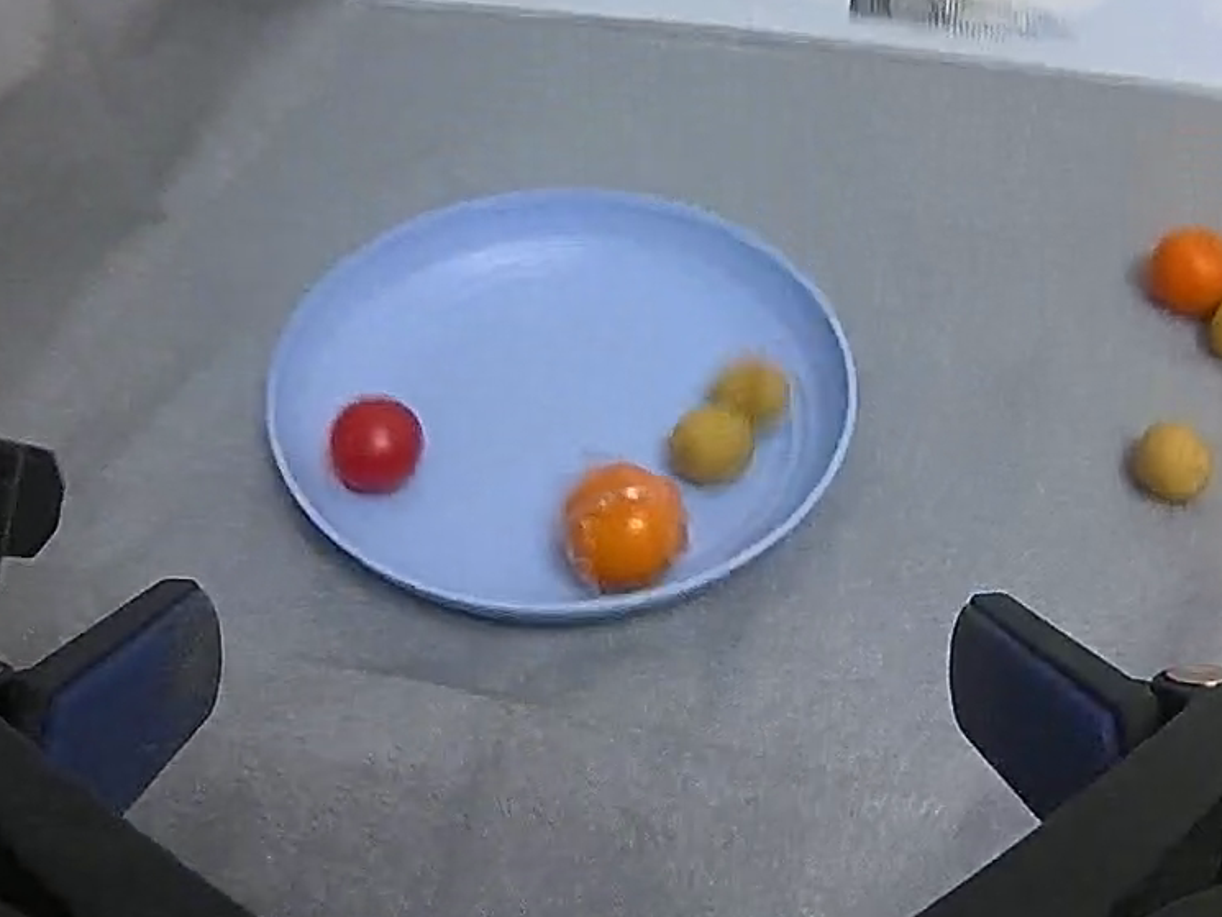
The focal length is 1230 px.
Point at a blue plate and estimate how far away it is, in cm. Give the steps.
Position in the image: (548, 337)
Edge pixels: (268, 406), (853, 406)
Size in pixels = 853 - 268 = 585 px
Real size ≈ 19.8 cm
Distance from the camera = focal length × real size / size in pixels = 1230 × 19.8 / 585 = 41.6 cm
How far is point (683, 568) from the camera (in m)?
0.368
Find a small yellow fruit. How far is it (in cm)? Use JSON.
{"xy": [1168, 463], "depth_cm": 37.8}
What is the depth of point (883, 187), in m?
0.525
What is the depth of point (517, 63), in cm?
61.6
